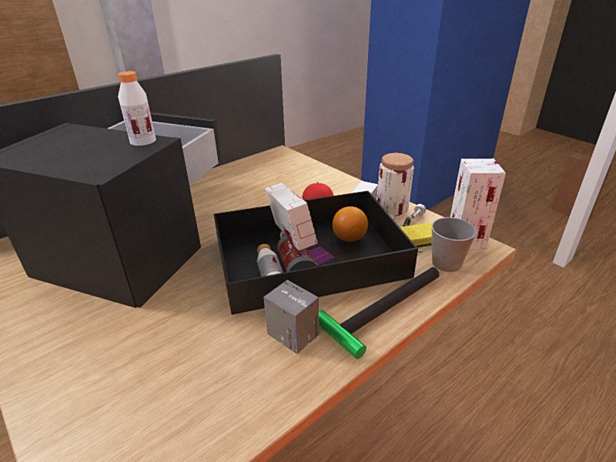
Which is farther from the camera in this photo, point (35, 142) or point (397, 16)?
point (397, 16)

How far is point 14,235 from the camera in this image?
85.0 cm

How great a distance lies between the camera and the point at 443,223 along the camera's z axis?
0.92m

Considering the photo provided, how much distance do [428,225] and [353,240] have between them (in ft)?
0.62

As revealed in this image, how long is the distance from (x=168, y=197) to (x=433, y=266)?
57.1cm

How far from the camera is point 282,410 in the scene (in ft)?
2.10

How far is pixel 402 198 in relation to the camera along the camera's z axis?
1070 millimetres

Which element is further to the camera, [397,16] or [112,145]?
[397,16]

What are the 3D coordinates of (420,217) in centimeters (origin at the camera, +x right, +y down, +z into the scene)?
(28.6, -3.4, 109.4)

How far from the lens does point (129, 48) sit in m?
2.38

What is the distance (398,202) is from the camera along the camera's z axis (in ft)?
3.52

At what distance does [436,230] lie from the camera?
3.028ft

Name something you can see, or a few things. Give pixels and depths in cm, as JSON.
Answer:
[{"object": "cup", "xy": [449, 249], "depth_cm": 86.7}, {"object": "hammer", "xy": [371, 313], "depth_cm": 77.6}, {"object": "bottle", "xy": [135, 110], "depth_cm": 79.1}, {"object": "jar", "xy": [395, 182], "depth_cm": 104.5}]

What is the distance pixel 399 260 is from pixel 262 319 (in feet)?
0.96

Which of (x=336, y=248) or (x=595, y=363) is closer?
(x=336, y=248)

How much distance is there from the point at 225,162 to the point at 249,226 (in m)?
0.45

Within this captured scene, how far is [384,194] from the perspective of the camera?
3.529 ft

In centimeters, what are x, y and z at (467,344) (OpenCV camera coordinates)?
(64.8, 46.1, 173.8)
